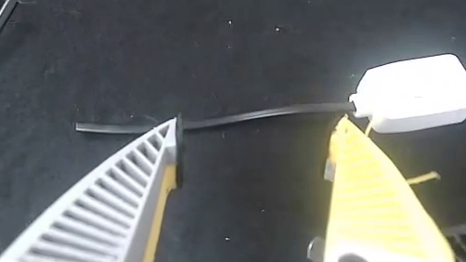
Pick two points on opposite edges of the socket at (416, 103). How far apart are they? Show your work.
Real size: about 3.5 cm
Edge pixels: (409, 59), (421, 130)
Size in pixels = sqrt((421 - 409)^2 + (130 - 59)^2) = 72 px
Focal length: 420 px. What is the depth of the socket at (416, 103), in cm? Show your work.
Distance = focal length * real size / size in pixels = 420 * 3.5 / 72 = 20.4 cm
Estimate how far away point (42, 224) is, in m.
0.079
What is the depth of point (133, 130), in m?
0.202
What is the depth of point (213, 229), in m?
0.179
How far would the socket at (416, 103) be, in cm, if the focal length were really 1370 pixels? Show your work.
Distance = focal length * real size / size in pixels = 1370 * 3.5 / 72 = 66.6 cm
